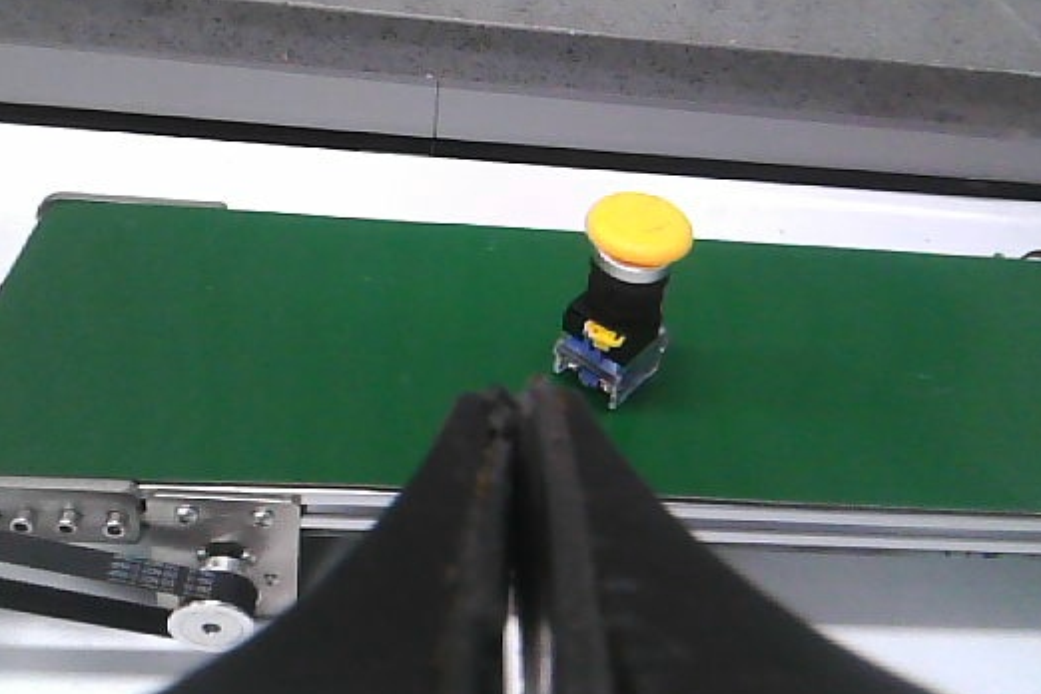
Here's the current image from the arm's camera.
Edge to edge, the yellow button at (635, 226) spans 0.036 m.
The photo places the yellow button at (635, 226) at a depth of 0.336 m.
